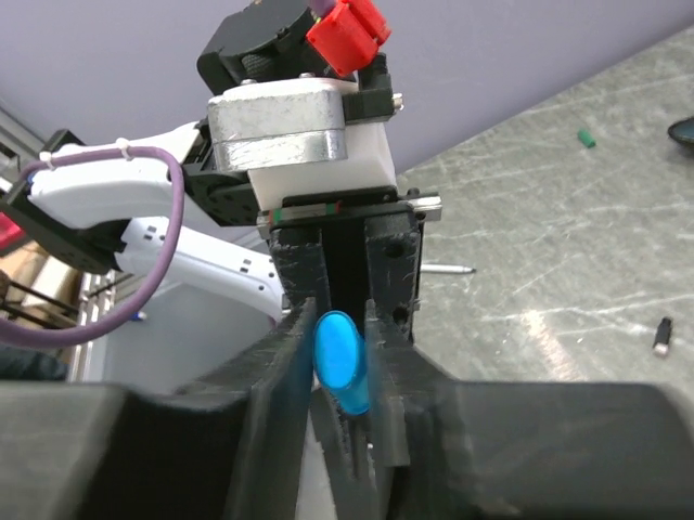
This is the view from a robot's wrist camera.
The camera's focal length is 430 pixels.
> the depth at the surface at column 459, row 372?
Seen from the camera, the surface at column 459, row 372 lies at a depth of 512 millimetres.
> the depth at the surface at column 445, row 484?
Seen from the camera, the surface at column 445, row 484 lies at a depth of 31 millimetres.
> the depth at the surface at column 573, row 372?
Seen from the camera, the surface at column 573, row 372 lies at a depth of 463 millimetres.
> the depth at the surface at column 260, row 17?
Seen from the camera, the surface at column 260, row 17 lies at a depth of 200 millimetres.
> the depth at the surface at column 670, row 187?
Seen from the camera, the surface at column 670, row 187 lies at a depth of 532 millimetres.
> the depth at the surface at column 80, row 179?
Seen from the camera, the surface at column 80, row 179 lies at a depth of 341 millimetres.
